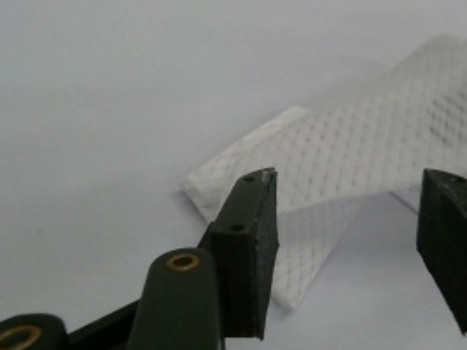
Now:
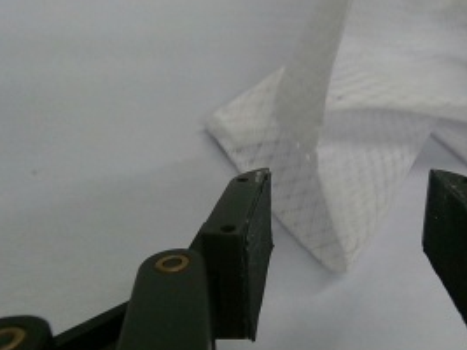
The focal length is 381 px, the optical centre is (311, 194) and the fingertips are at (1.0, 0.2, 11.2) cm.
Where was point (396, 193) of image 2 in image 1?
[346, 238]
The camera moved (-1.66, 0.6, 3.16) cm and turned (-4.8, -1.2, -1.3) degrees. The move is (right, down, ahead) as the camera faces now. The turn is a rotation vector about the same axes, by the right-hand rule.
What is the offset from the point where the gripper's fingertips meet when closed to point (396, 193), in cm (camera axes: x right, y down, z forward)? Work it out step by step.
Match in image 1: (346, 238)
Lens distortion: small
Without the rotation = (346, 238) rotated by (4.8, 1.2, 1.3) degrees = (353, 207)
Shift in x = 353 - 396 = -43 px
Pixels from centre = 353 - 311 = 42 px
Depth = (focal length * move right - pixels from centre * move ahead) / shift = (381 * (-1.66) - 42 * 3.16) / (-43) = (-632.46 - 132.72) / (-43) = -765.18 / (-43) = 17.8 cm
Right of the camera = (x - centre x) * depth / focal length = (396 - 311) * 17.8 / 381 = 4.0 cm
Down from the camera = (y - centre y) * depth / focal length = (193 - 194) * 17.8 / 381 = 0.0 cm
From the fingertips = (right, down, depth) - fingertips = (4.0, 0.0, 17.8) - (1.0, 0.2, 11.2) = (3.0, -0.2, 6.6) cm
Is that point where the fingertips would close? no
